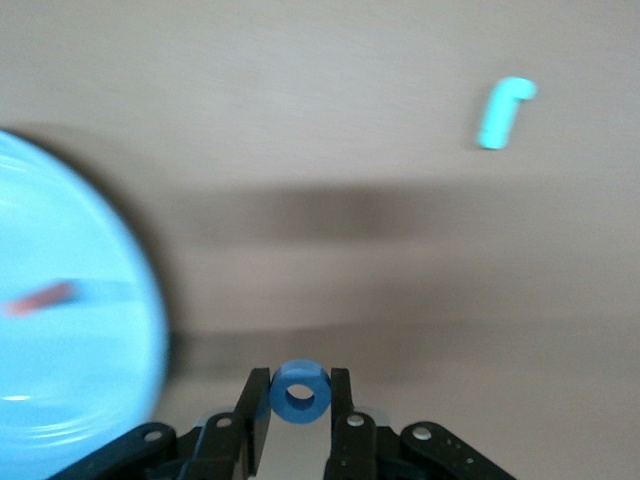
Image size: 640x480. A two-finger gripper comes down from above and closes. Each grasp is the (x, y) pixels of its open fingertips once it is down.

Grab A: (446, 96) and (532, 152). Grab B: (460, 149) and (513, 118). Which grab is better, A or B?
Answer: A

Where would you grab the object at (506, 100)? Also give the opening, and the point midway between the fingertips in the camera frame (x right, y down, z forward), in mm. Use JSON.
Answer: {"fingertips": [[464, 96], [527, 128]], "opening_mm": 35, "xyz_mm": [83, -63, 184]}

